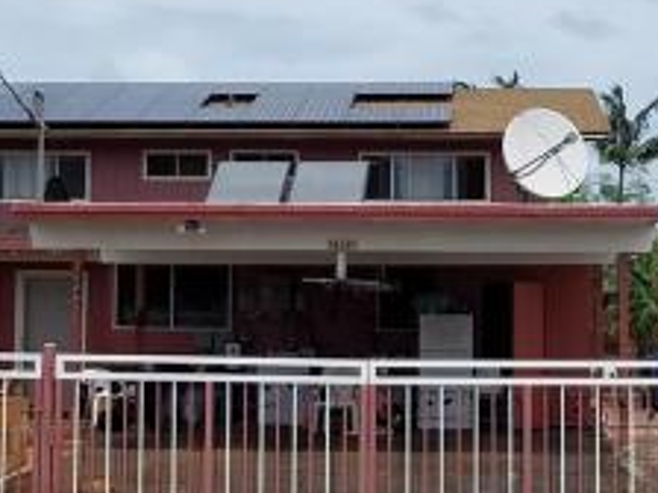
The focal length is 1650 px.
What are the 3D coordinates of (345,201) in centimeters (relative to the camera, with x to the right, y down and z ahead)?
(19, -53, 1923)

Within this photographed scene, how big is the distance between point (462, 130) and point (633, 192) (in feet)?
52.2

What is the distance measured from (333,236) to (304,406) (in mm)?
5232

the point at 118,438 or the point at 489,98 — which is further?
the point at 489,98

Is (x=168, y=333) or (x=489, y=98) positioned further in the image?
(x=489, y=98)

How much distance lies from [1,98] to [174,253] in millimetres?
13572

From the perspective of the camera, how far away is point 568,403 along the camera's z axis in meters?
12.3

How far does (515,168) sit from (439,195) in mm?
10035

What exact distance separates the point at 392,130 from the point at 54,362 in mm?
16825

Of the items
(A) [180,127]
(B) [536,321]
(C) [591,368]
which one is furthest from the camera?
(A) [180,127]

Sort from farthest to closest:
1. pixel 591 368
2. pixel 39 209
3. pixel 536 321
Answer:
pixel 536 321, pixel 39 209, pixel 591 368

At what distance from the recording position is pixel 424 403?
39.9ft

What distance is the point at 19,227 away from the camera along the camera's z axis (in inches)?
1062

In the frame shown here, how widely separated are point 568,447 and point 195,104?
721 inches

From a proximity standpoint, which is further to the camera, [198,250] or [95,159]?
[95,159]

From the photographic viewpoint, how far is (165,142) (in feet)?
95.1

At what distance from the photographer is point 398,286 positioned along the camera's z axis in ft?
71.0

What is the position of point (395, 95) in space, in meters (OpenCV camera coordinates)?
(1.24, -2.84, 30.85)

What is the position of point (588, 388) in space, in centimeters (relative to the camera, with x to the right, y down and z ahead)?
(186, 101, 1181)

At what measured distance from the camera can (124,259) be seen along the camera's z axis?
18914 mm

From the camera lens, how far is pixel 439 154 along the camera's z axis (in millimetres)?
28701

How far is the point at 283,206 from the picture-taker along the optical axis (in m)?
17.3

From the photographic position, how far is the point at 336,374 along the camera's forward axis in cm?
1255
